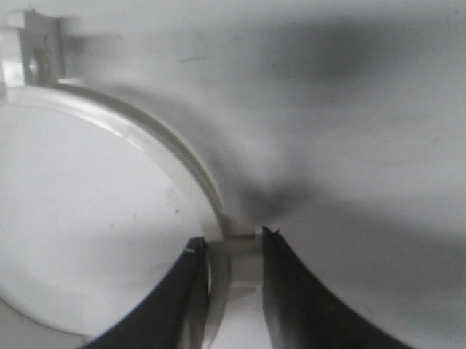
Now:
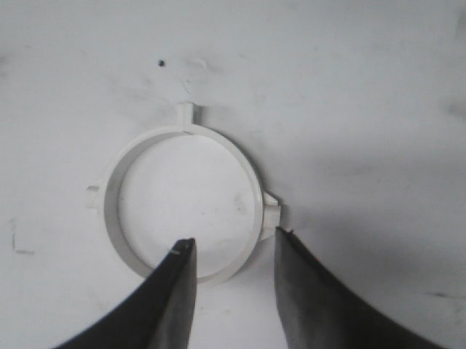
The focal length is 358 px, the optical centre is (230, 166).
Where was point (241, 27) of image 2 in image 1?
out of view
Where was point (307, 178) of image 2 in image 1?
[299, 144]
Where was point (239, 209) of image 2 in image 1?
[177, 211]
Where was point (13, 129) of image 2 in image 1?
out of view
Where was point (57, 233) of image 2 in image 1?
out of view
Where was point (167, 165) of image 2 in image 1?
[26, 142]
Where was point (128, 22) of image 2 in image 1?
out of view
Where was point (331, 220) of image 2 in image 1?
[346, 216]
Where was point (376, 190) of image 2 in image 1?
[430, 155]
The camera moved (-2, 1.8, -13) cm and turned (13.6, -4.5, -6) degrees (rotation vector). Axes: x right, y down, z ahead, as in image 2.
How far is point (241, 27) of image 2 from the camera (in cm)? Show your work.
In image 1: out of view, so can't triangulate
Depth by eye ≈ 27.0 cm
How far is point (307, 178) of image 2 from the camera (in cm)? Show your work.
In image 1: (299, 144)
Lens distortion: small
Without the rotation = (299, 144) rotated by (-13.6, 4.5, 6) degrees = (328, 239)
Shift in y = 239 - 178 = 61 px
Pixels from centre = 239 - 166 = 73 px
Depth = (focal length · move down - pixels from centre · move ahead) / shift = (358 · 1.8 - 73 · (-13)) / 61 = (644.4 - (-949)) / 61 = 1593.4 / 61 = 26.1 cm
